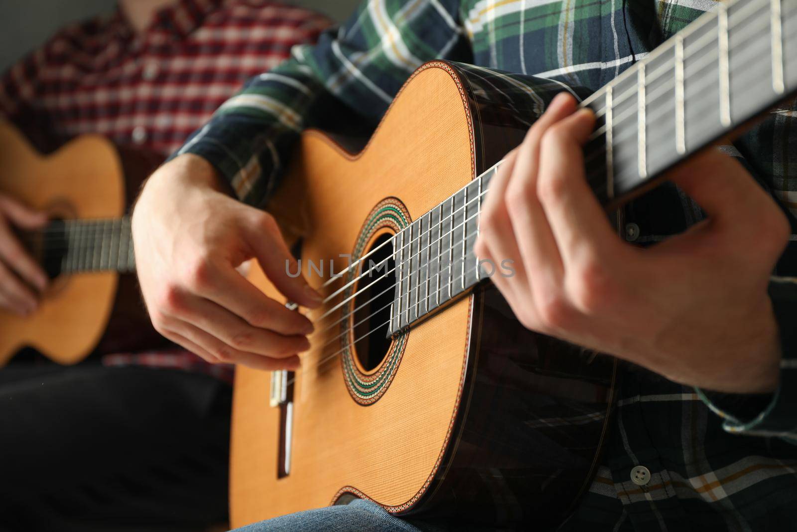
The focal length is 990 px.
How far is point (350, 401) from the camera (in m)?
0.631
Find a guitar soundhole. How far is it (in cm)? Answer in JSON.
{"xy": [374, 304], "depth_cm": 63.8}
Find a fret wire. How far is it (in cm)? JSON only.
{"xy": [724, 68], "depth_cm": 38.9}
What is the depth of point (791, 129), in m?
0.520
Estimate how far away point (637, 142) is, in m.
0.417
